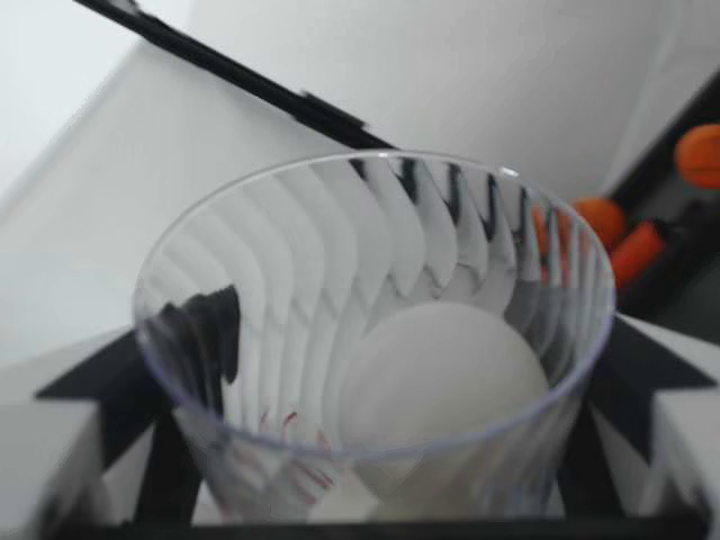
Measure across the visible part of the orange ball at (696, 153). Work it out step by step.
Physical size: about 5.7 cm
Edges: (696, 127), (696, 186)
Size in the image = 186 - 127 = 59 px
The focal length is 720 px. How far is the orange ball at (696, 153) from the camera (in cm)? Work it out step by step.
Distance from the camera = focal length * physical size / size in the image = 720 * 5.7 / 59 = 69.6 cm
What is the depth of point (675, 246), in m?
0.715
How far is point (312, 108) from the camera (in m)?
0.822
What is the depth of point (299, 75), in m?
0.825
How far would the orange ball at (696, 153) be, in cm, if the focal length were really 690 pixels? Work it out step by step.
Distance from the camera = focal length * physical size / size in the image = 690 * 5.7 / 59 = 66.7 cm
